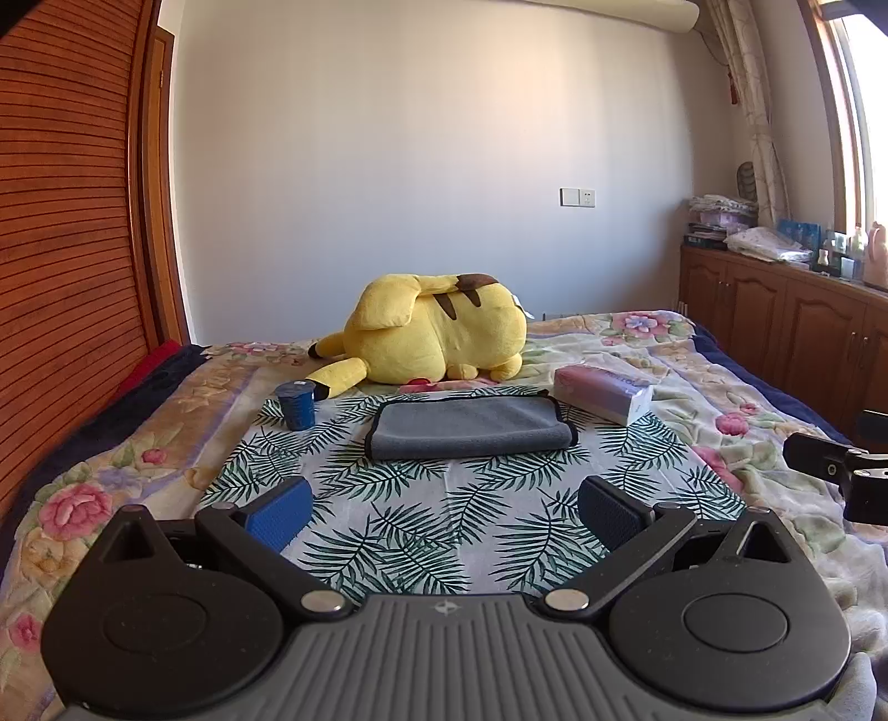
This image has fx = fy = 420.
What width must the gripper clear to close on the tissue box?
=> about 78 mm
ok so the palm-leaf cloth and the tissue box, which one is further away from the camera in this shot
=> the tissue box
As seen in the photo, which lies farther from the camera: the small blue cup or the yellow plush toy?
=> the yellow plush toy
Estimate the camera's range to the grey towel.
=> about 606 mm
Estimate the actual length of the small blue cup.
=> about 81 mm
